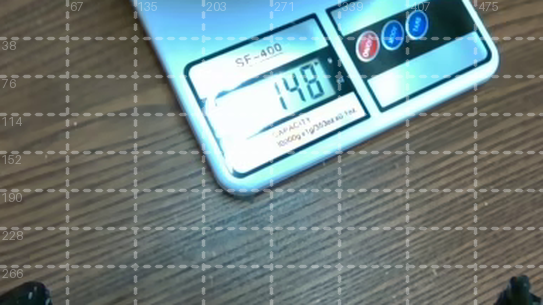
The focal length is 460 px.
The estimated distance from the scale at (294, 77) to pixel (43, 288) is 14.2 centimeters.
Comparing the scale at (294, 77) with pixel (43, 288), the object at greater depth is the scale at (294, 77).
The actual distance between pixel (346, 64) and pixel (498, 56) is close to 7.9 centimeters.
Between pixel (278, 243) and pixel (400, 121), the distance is 7.9 centimeters.
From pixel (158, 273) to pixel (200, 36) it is 10.5 centimeters.
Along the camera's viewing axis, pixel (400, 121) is 21.1 centimeters out.
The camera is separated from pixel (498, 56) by 22.4 centimeters.
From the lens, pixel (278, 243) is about 20.3 centimeters away.
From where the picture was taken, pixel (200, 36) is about 20.8 centimeters away.
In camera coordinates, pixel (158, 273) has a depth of 19.6 centimeters.
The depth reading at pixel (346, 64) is 21.3 centimeters.
